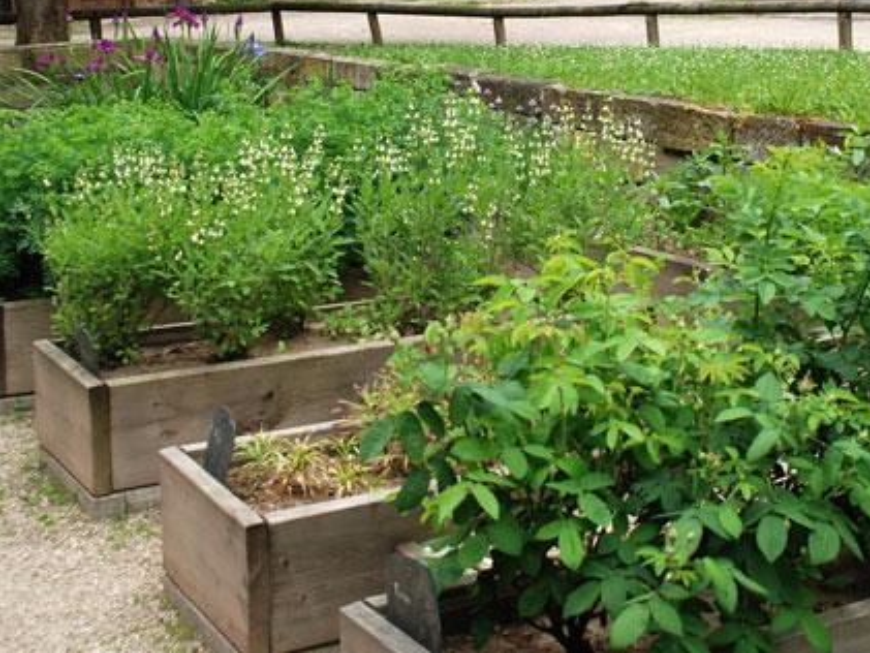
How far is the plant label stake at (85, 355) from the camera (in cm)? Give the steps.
Opposite edges: (75, 330), (99, 374)
True size ~ 16.0 cm
Size in pixels = sqrt((99 - 75)**2 + (374 - 330)**2) = 50 px
Focal length ~ 1740 px
Depth = focal length * true size / size in pixels = 1740 * 16.0 / 50 = 556.8 cm
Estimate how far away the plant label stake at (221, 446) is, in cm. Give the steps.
Opposite edges: (226, 407), (213, 477)
True size ~ 18.1 cm
Size in pixels = sqrt((226 - 213)**2 + (477 - 407)**2) = 71 px
Depth = focal length * true size / size in pixels = 1740 * 18.1 / 71 = 443.6 cm
